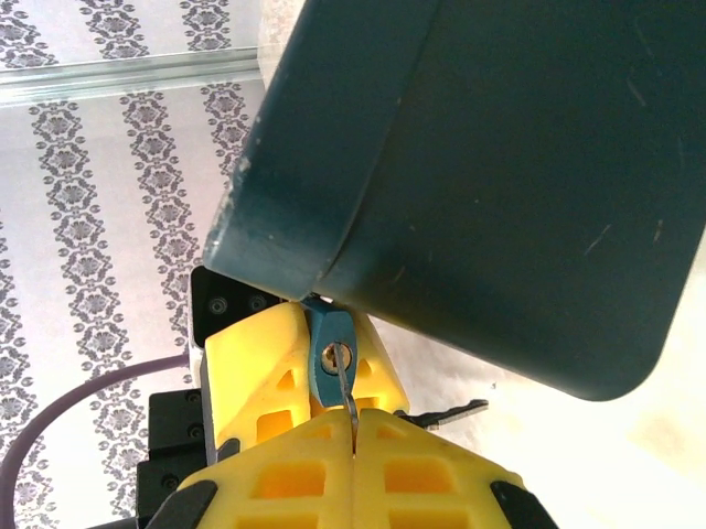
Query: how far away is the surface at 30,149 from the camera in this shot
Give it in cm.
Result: about 67.7 centimetres
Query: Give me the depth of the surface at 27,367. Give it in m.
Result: about 0.629 metres
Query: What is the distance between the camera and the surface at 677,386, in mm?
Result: about 144 millimetres
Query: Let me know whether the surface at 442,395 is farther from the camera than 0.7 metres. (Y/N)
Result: N
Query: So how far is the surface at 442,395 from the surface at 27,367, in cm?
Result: about 62.4 centimetres
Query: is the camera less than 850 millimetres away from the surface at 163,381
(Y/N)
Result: Y
